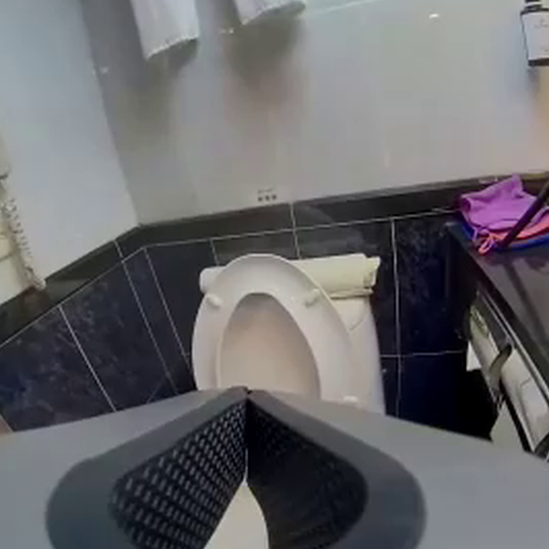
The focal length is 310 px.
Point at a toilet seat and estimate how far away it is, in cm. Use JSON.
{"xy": [236, 323], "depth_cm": 64.3}
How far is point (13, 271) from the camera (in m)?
0.525
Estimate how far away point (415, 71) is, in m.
0.551
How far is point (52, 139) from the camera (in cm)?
63.7
